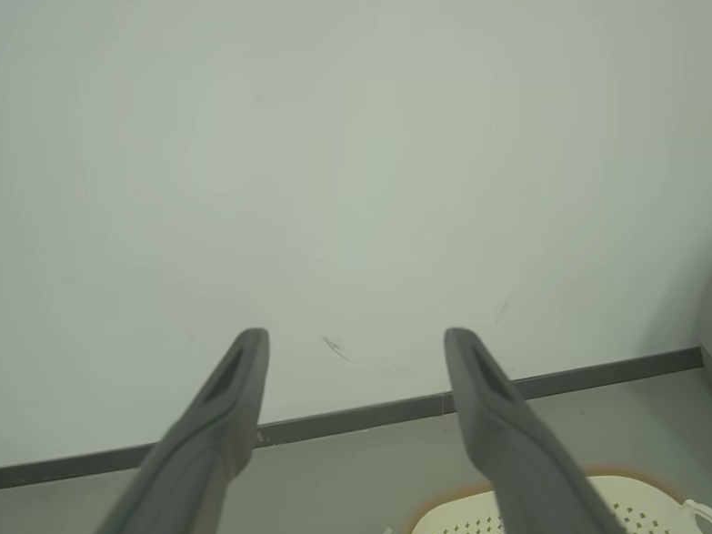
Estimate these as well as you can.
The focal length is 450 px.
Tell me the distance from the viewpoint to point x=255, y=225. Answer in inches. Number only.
21.9
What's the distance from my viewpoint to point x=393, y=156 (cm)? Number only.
52.4
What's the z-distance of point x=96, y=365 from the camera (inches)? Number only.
25.5
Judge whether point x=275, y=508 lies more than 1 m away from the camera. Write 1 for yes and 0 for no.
0
